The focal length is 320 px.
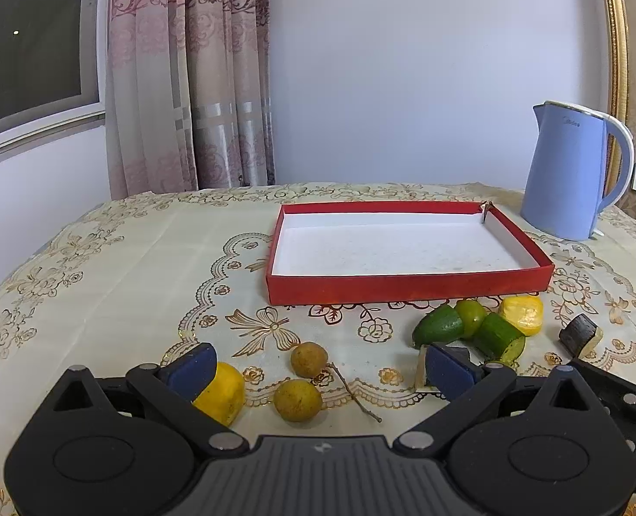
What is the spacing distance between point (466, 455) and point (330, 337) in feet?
0.737

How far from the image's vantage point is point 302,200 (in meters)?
0.557

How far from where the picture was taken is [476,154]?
3.472 feet

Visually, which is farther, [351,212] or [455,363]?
[351,212]

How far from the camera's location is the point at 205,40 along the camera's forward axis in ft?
2.388

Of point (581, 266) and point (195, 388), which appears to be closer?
point (195, 388)

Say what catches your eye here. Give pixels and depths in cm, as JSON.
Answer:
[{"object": "loose twig", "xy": [350, 392], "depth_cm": 21.7}, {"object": "table", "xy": [108, 283], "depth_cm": 34.7}, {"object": "red tray", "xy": [407, 288], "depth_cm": 29.9}]

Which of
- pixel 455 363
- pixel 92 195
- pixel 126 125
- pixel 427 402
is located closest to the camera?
pixel 455 363

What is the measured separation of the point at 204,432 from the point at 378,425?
0.541ft

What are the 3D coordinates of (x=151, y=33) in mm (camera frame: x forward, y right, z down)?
(620, -441, -600)

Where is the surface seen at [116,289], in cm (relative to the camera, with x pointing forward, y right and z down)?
(33.6, -24.3, 3.6)

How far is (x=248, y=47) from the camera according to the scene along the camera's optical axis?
942 millimetres

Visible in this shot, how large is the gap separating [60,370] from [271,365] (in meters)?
0.208

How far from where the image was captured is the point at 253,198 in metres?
0.581

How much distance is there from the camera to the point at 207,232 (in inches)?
18.23

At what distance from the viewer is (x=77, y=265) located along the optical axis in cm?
39.0

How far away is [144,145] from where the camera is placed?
758mm

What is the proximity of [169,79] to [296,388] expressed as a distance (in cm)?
88.3
